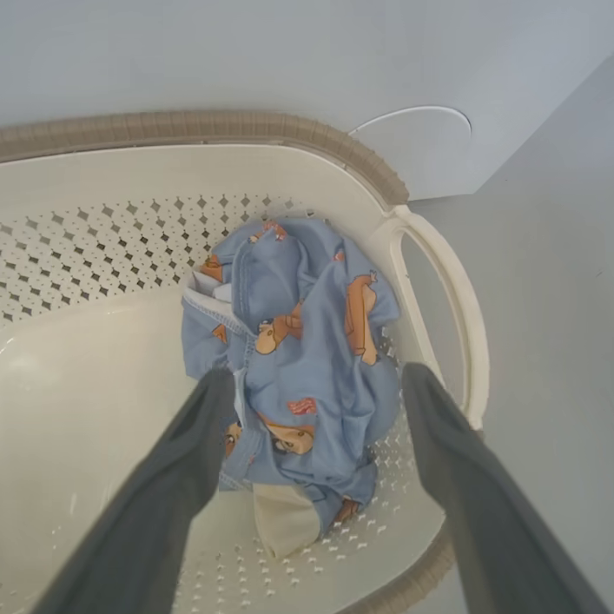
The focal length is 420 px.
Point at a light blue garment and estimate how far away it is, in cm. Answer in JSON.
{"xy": [313, 387], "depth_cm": 20.7}
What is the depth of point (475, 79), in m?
0.229
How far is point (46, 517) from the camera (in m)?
0.271
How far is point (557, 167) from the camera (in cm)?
43.4
